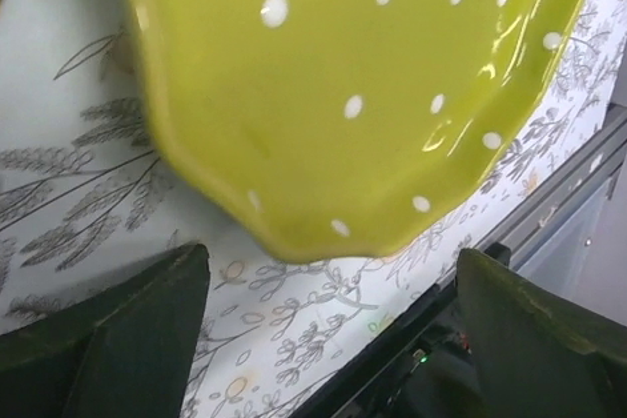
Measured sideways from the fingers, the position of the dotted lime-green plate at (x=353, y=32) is 0.6 centimetres to the right.
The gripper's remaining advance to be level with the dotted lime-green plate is 4.7 centimetres.
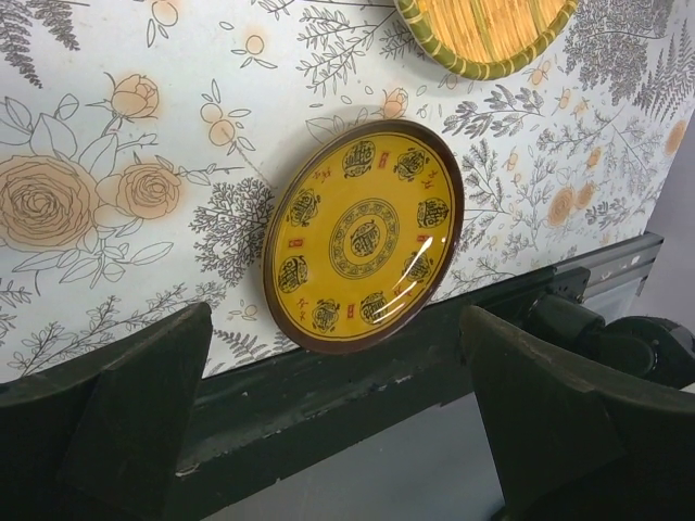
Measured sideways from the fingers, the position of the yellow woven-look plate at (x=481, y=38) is 8.2 centimetres to the right.
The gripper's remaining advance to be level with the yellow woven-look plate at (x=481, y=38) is 17.4 centimetres.
